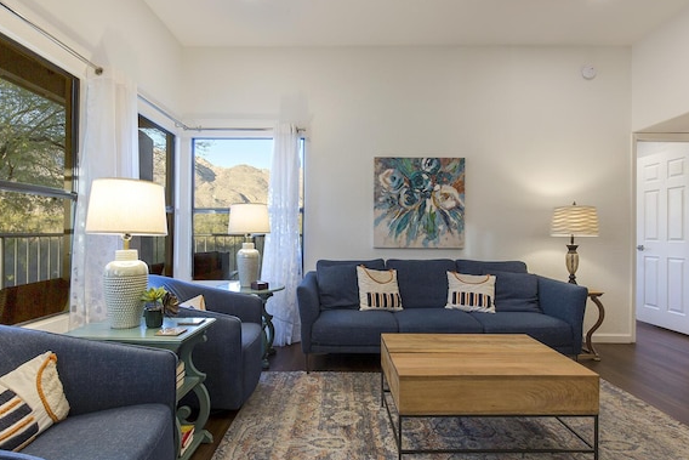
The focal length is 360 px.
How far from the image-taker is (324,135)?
12.2ft

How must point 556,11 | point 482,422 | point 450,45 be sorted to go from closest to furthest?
1. point 482,422
2. point 556,11
3. point 450,45

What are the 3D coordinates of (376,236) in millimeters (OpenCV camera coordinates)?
(333, 65, 3649)

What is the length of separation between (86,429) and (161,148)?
2.92 m

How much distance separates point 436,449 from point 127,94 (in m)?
2.90

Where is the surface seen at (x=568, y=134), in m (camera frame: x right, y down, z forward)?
(2.32, -0.99, 3.68)

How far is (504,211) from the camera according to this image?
3663 mm

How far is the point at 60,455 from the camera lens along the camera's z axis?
3.41 feet

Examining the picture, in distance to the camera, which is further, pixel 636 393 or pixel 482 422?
pixel 636 393

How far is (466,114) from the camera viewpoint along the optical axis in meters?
3.70

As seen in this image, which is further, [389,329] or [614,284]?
[614,284]

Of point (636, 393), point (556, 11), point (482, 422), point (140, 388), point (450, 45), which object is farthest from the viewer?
point (450, 45)

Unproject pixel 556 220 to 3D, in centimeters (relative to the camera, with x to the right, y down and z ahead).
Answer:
(203, -9, 339)

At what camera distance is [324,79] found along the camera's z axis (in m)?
3.72

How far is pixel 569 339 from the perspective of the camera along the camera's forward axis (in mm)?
2760

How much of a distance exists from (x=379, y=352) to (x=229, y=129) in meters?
2.65

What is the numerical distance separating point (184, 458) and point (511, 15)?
158 inches

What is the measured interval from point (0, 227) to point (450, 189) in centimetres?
338

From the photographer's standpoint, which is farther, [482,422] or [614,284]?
[614,284]

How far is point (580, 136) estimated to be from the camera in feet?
12.1

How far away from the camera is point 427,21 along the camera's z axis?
3283mm

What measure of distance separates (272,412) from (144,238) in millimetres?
1925

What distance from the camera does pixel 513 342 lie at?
83.4 inches
